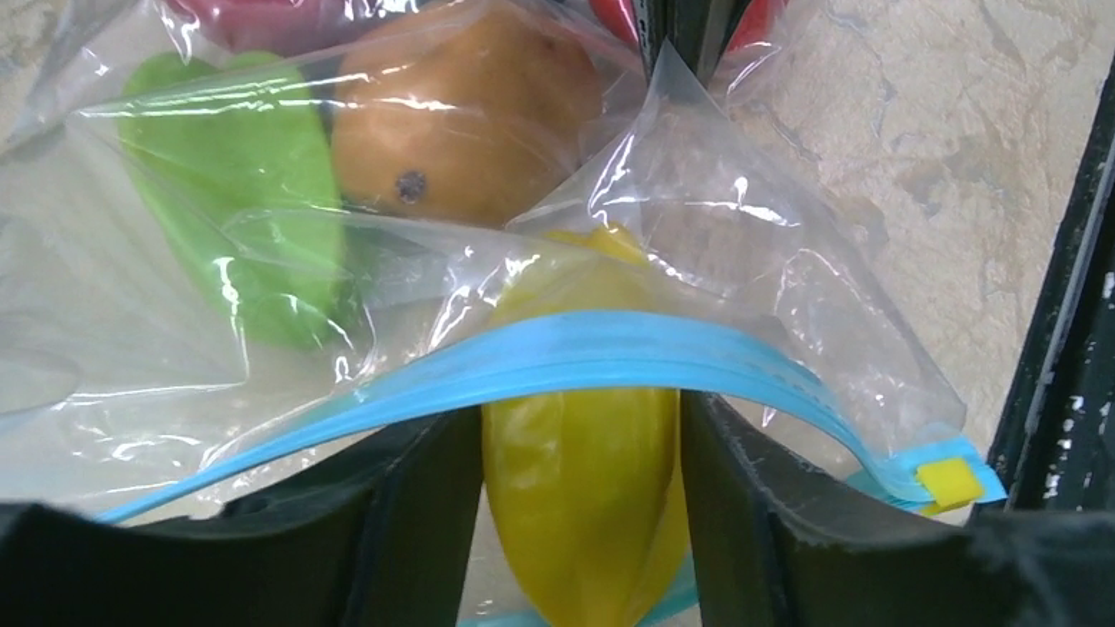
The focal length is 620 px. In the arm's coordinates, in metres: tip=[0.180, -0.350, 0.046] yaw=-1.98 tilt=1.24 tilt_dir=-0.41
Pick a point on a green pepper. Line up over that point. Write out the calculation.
Green pepper: pixel (225, 141)
Going straight down, the gripper lands at: (584, 388)
Gap right in the image ≈ -0.084 m
Gap up in the image ≈ 0.052 m
Image right, in the arm's axes = (cos(yaw), sin(yaw)) = (cos(-1.98), sin(-1.98)) = (-0.398, -0.917)
Image up, in the arm's axes = (-sin(yaw), cos(yaw)) = (0.917, -0.398)
Move = gap right · image right + gap up · image up = -0.084 · (-0.398, -0.917) + 0.052 · (0.917, -0.398) = (0.081, 0.056) m
New position = tip + move = (0.180, -0.350) + (0.081, 0.056) = (0.261, -0.294) m
Distance to move = √(0.081² + 0.056²) = 0.098 m
Lined up before moving (within 0.02 m)? 0.098 ≥ 0.02, so no
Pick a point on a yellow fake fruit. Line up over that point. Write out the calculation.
Yellow fake fruit: pixel (583, 473)
Going straight down, the gripper lands at: (584, 388)
Gap right in the image ≈ 0.001 m
Gap up in the image ≈ -0.023 m
Image right, in the arm's axes = (cos(yaw), sin(yaw)) = (cos(-1.98), sin(-1.98)) = (-0.398, -0.917)
Image up, in the arm's axes = (-sin(yaw), cos(yaw)) = (0.917, -0.398)
Move = gap right · image right + gap up · image up = 0.001 · (-0.398, -0.917) + (-0.023) · (0.917, -0.398) = (-0.021, 0.008) m
New position = tip + move = (0.180, -0.350) + (-0.021, 0.008) = (0.159, -0.342) m
Distance to move = √((-0.021)² + 0.008²) = 0.022 m
Lined up before moving (within 0.02 m)? 0.022 ≥ 0.02, so no
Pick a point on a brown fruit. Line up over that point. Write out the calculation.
Brown fruit: pixel (470, 90)
Going straight down, the gripper lands at: (584, 388)
Gap right in the image ≈ -0.028 m
Gap up in the image ≈ 0.066 m
Image right, in the arm's axes = (cos(yaw), sin(yaw)) = (cos(-1.98), sin(-1.98)) = (-0.398, -0.917)
Image up, in the arm's axes = (-sin(yaw), cos(yaw)) = (0.917, -0.398)
Move = gap right · image right + gap up · image up = -0.028 · (-0.398, -0.917) + 0.066 · (0.917, -0.398) = (0.072, -0.001) m
New position = tip + move = (0.180, -0.350) + (0.072, -0.001) = (0.252, -0.351) m
Distance to move = √(0.072² + (-0.001)²) = 0.072 m
Lined up before moving (within 0.02 m)? 0.072 ≥ 0.02, so no
